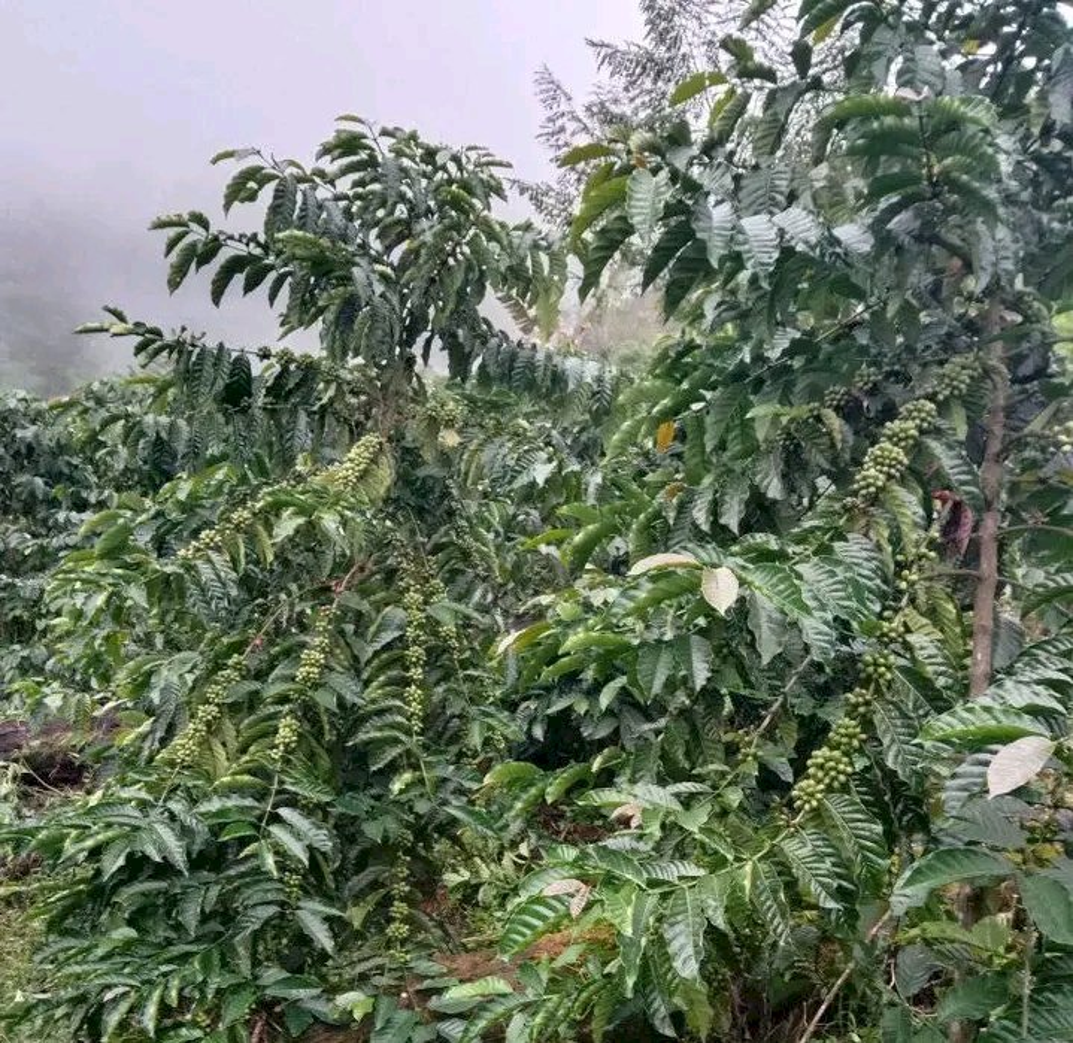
What does the green leaf at (945, 873) measure lengthwise, in feet?
0.4

Find the depth of the slender tree trunk at (990, 530). Answer in feet.
6.9

Can you tell me which is farther away, the green leaf at (945, 873) or the cluster of coffee cherries at (857, 708)?
cluster of coffee cherries

